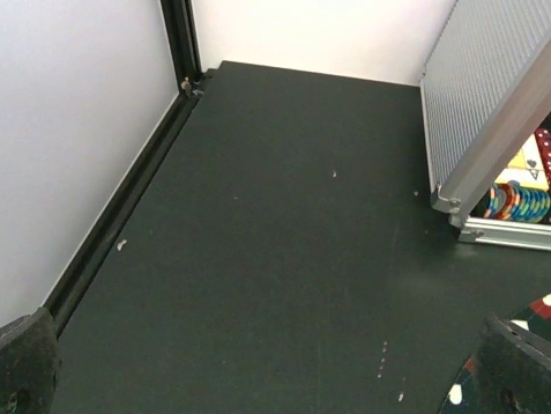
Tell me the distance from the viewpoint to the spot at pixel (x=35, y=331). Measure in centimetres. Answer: 9 centimetres
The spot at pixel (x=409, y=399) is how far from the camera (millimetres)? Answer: 339 millimetres
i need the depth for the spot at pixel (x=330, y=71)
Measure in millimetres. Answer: 597 millimetres
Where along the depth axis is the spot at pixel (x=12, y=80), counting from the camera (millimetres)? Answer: 351 millimetres
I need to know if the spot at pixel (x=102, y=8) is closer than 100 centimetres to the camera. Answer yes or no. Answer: yes
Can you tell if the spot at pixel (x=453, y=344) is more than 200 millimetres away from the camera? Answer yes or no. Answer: yes
